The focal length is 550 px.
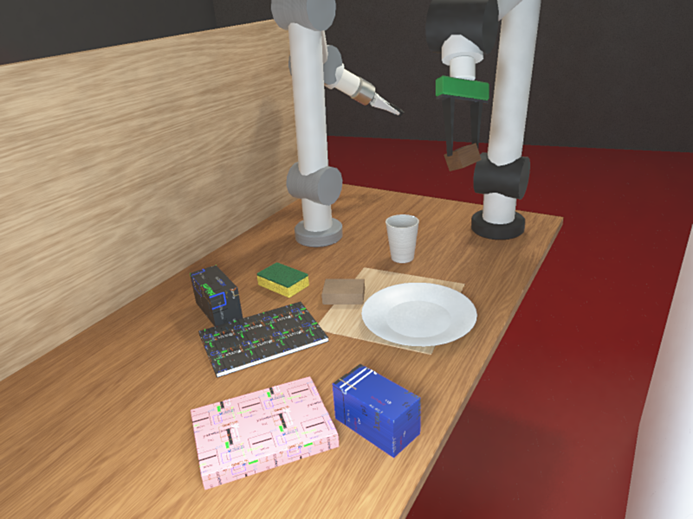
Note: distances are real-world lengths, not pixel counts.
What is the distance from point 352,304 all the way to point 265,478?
47.6cm

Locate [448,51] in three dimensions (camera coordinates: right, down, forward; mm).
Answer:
(205, -419, 1101)

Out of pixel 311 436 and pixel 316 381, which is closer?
pixel 311 436

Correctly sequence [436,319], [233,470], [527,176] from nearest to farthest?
[233,470]
[436,319]
[527,176]

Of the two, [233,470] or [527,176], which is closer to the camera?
[233,470]

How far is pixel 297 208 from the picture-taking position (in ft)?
5.624

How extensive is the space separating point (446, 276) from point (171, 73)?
2.588ft

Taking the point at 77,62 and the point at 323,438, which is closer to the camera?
the point at 323,438

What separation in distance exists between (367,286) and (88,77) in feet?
2.375

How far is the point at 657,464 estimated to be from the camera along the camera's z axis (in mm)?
974

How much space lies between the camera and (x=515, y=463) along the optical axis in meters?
1.627

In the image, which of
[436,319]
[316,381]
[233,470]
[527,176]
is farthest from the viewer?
[527,176]

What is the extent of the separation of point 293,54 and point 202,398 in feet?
2.636

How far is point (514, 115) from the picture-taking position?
133.7 cm

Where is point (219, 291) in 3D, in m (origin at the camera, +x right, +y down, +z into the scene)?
(-0.263, 0.067, 1.133)

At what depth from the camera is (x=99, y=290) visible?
1192 millimetres

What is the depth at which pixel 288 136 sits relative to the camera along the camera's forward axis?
1.674 metres

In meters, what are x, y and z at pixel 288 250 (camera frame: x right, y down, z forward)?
(-0.156, -0.024, 1.462)

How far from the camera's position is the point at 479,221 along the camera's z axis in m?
1.473

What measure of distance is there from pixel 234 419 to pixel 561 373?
4.778 feet

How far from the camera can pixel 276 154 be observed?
5.391ft

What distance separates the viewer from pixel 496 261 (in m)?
1.346

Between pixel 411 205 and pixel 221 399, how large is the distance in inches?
36.81
